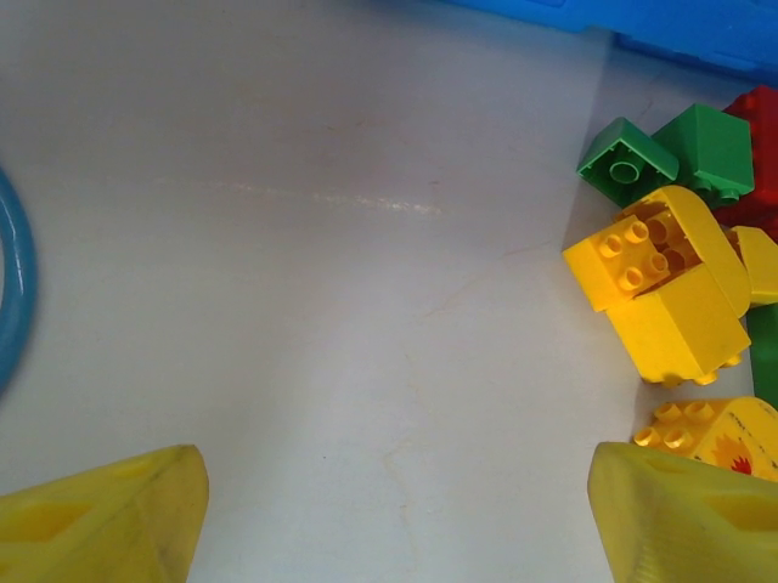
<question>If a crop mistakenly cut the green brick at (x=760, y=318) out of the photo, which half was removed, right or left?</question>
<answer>right</answer>
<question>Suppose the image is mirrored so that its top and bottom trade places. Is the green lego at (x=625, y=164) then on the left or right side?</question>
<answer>right</answer>
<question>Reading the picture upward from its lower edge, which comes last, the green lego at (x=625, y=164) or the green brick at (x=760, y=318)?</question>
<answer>the green lego</answer>
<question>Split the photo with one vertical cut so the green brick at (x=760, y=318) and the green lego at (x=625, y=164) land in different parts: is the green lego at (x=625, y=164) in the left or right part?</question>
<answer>left</answer>
